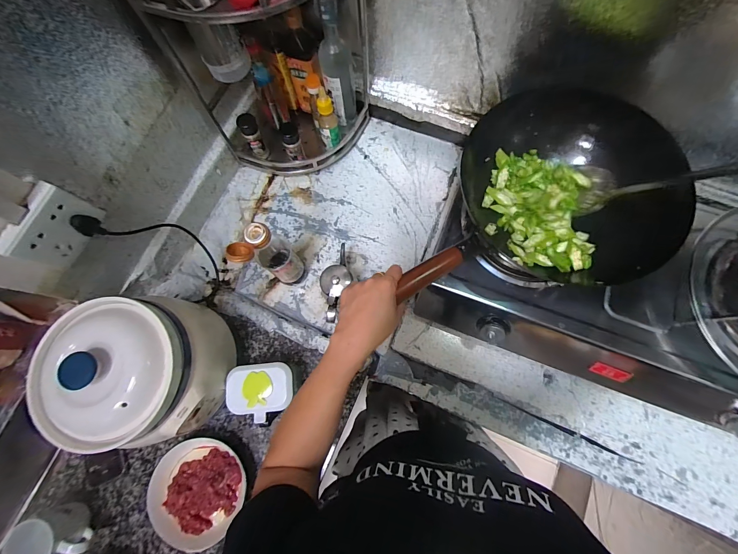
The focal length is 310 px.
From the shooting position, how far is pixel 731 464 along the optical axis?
1.823 feet

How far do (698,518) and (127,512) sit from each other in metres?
1.01

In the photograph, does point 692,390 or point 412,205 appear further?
point 692,390

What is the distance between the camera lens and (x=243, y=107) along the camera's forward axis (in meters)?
0.71

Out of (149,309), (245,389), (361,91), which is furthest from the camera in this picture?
(361,91)

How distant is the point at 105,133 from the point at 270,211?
315 millimetres

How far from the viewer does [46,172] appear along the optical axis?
42.5 centimetres

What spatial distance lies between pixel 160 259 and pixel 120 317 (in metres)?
0.21

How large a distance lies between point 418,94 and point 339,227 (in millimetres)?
342

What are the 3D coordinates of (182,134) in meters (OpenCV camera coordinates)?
(-0.355, -0.270, 0.595)

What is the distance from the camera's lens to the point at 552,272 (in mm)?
478

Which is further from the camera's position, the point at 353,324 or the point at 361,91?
the point at 361,91

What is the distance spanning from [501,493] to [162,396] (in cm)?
44.0

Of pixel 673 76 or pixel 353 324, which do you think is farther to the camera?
pixel 673 76

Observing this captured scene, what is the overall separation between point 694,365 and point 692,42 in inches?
19.64

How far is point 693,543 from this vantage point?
2.275 feet

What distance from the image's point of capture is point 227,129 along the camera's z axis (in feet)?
2.24

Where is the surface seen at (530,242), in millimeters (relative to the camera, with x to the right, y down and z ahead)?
(260, -55, 504)

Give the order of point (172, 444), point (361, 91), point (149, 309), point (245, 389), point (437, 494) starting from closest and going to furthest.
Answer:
point (437, 494)
point (149, 309)
point (245, 389)
point (172, 444)
point (361, 91)

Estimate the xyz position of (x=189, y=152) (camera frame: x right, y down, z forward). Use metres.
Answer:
(-0.356, -0.247, 0.620)

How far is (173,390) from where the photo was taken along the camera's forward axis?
44.9 cm

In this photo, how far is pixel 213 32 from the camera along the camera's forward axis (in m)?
0.47

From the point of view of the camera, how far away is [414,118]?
71.6 centimetres
